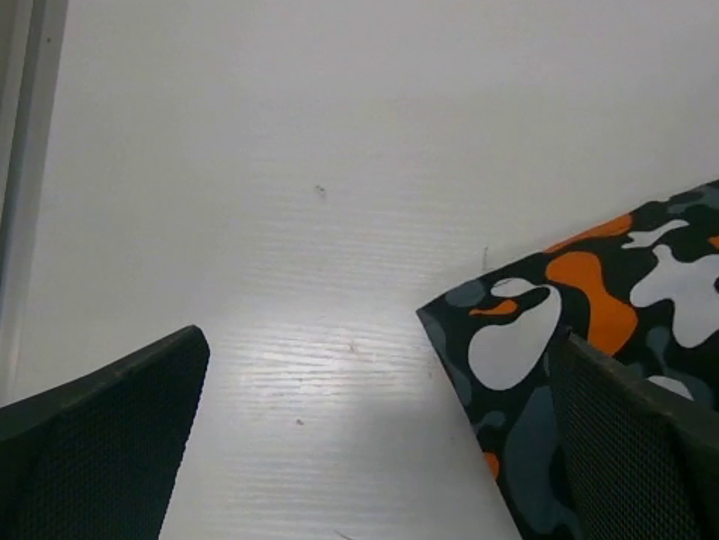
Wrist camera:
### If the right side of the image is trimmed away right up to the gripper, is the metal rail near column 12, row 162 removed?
No

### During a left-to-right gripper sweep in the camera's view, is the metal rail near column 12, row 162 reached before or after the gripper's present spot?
Before

